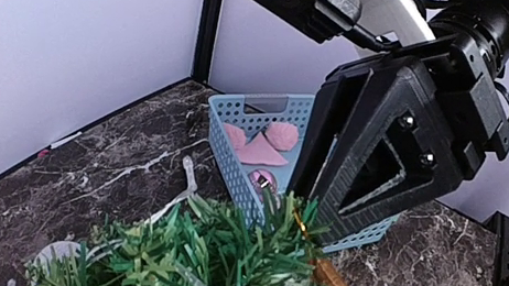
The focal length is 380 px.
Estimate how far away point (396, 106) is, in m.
0.153
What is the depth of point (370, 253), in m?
0.530
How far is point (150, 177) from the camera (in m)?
0.532
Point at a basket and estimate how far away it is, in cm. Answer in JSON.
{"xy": [247, 111], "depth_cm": 63.8}
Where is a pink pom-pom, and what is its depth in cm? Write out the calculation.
Location: (281, 133)
Opposite edges: (281, 122), (281, 150)
Size in the image = 150 - 122 = 28 px
Real size ≈ 4.8 cm
Depth = focal length · real size / size in the image = 380 · 4.8 / 28 = 65.1 cm
